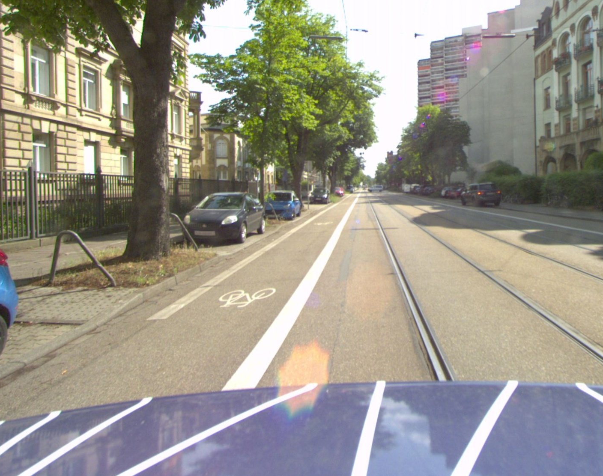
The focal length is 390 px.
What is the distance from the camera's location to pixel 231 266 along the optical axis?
377 inches

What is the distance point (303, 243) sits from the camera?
40.6 feet

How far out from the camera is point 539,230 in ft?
40.5

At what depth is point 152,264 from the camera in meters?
8.25

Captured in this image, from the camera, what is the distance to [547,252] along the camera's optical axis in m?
8.35

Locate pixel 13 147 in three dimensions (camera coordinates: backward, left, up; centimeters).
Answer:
(-1811, 1120, 381)

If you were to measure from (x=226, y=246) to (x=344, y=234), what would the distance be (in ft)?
12.7

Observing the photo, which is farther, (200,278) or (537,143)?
(537,143)

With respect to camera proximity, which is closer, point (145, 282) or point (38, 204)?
point (145, 282)

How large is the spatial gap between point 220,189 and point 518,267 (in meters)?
19.4

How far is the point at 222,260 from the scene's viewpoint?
9.88 meters

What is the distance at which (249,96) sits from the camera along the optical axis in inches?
630

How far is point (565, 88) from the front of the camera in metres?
28.3

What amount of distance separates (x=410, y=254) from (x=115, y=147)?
2109 centimetres

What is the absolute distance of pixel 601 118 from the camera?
917 inches

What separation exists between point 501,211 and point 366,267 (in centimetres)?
1684

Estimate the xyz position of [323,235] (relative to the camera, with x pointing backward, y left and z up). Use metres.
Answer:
(-13.88, -0.92, 0.11)

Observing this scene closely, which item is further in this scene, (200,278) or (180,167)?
(180,167)

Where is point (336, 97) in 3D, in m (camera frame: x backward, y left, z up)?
(-22.51, -2.17, 8.36)

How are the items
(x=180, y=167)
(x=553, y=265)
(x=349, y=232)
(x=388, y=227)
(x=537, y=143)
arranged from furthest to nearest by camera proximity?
(x=537, y=143)
(x=180, y=167)
(x=388, y=227)
(x=349, y=232)
(x=553, y=265)

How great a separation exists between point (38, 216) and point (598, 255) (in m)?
14.0

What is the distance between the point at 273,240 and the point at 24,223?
6.30 m

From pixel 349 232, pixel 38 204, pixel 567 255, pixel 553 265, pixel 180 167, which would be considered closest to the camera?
pixel 553 265
